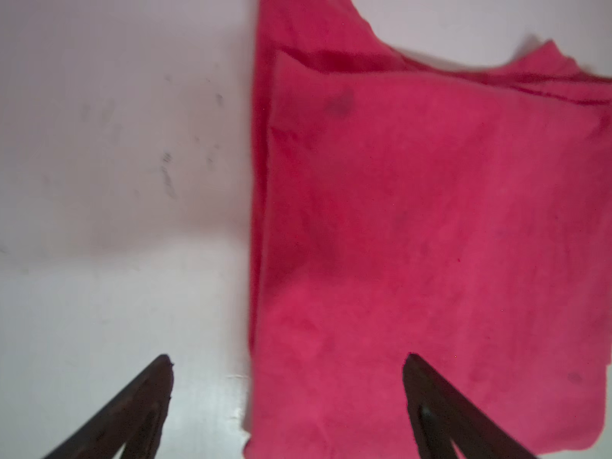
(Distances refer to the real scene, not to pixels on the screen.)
[INFO] distance from the spot at pixel [302, 67] to the spot at pixel [18, 66]: 5.8 in.
[INFO] straight-line distance the spot at pixel [265, 278] to the spot at pixel [141, 258]: 2.8 in.
[INFO] range to the spot at pixel [302, 67]: 5.5 in.
[INFO] the spot at pixel [265, 278] depth: 5.6 in.
[INFO] Euclidean distance the spot at pixel [175, 54] to the spot at pixel [275, 442]: 8.6 in.
[INFO] the spot at pixel [141, 258] range from camera: 5.4 in.
[INFO] estimated depth of the spot at pixel [218, 44]: 5.6 in.
